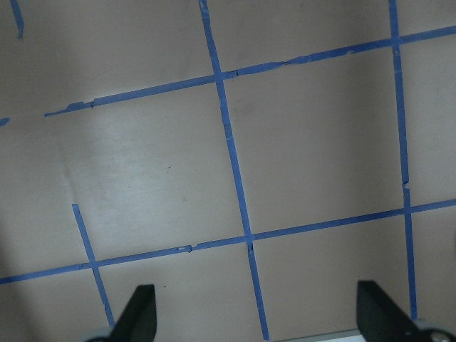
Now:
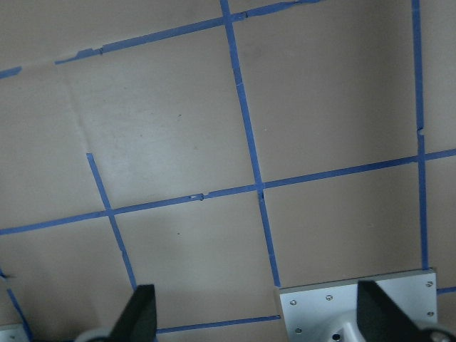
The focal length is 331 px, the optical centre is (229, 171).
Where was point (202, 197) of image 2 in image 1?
[190, 248]
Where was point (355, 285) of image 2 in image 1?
[346, 338]
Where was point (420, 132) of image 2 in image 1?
[405, 186]
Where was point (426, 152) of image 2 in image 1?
[412, 205]
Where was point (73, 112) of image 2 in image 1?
[60, 163]
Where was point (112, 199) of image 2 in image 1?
[96, 251]
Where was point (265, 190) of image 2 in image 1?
[254, 242]
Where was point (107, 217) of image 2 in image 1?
[90, 269]
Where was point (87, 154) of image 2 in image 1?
[73, 205]
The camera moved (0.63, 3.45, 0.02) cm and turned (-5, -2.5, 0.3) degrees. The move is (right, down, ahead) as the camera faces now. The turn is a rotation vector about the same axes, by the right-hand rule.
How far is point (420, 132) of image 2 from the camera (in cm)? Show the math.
Match in image 1: (405, 186)
Lens distortion: small
Corrected for the turn = (405, 186) rotated by (5, 2.5, -0.3) degrees = (424, 156)
Disparity in y = 156 - 132 = 24 px
Pixels from centre = 156 - 171 = -15 px
Depth = (focal length * move down - pixels from centre * move ahead) / disparity = (331 * 3.45 - (-15) * 0.02) / 24 = (1141.95 - (-0.3)) / 24 = 1142.25 / 24 = 47.6 cm
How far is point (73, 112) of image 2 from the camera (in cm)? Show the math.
Match in image 1: (60, 163)
Lens distortion: small
Corrected for the turn = (60, 163) rotated by (5, 2.5, -0.3) degrees = (77, 135)
Disparity in y = 135 - 112 = 23 px
Pixels from centre = 135 - 171 = -36 px
Depth = (focal length * move down - pixels from centre * move ahead) / disparity = (331 * 3.45 - (-36) * 0.02) / 23 = (1141.95 - (-0.72)) / 23 = 1142.67 / 23 = 49.7 cm
